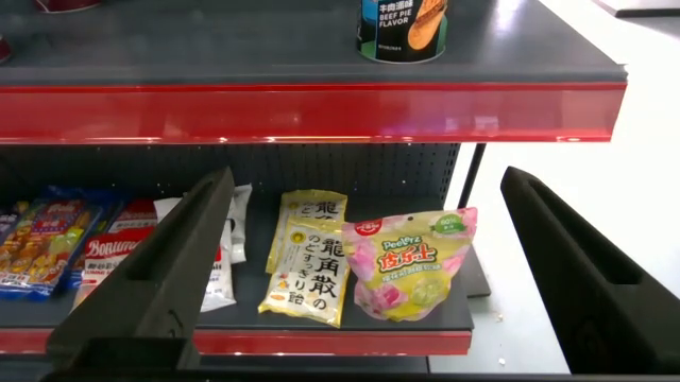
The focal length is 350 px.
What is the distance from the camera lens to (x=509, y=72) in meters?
0.237

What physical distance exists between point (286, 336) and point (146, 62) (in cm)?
44.2

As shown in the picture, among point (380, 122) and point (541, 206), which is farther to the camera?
point (380, 122)

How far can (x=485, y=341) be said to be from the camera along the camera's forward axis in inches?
40.89

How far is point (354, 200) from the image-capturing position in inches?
29.15

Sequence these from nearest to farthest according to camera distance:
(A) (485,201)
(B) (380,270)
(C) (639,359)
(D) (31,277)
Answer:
1. (C) (639,359)
2. (B) (380,270)
3. (D) (31,277)
4. (A) (485,201)

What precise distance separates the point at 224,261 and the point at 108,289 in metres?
0.556

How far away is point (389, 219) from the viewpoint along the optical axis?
44.1cm

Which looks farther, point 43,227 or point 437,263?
point 43,227

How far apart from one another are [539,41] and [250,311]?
523 millimetres

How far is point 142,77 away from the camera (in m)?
0.242

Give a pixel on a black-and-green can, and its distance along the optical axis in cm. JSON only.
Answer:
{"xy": [404, 25], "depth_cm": 22.7}

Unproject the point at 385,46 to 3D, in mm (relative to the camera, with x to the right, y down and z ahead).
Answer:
(31, -98, 238)

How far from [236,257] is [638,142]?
1899mm

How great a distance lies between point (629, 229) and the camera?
4.339 feet

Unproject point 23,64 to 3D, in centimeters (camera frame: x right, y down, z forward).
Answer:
(-23.5, -9.4, 26.2)

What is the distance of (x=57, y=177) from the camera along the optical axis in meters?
0.747

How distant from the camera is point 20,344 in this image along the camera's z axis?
57.1cm
